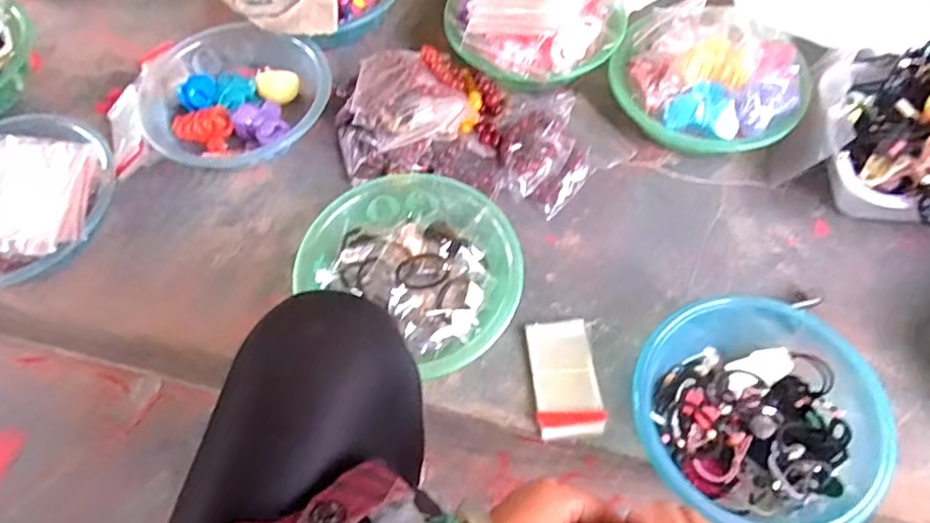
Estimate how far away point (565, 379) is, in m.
0.65
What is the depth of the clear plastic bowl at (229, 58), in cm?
80.6
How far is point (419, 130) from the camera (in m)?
0.71
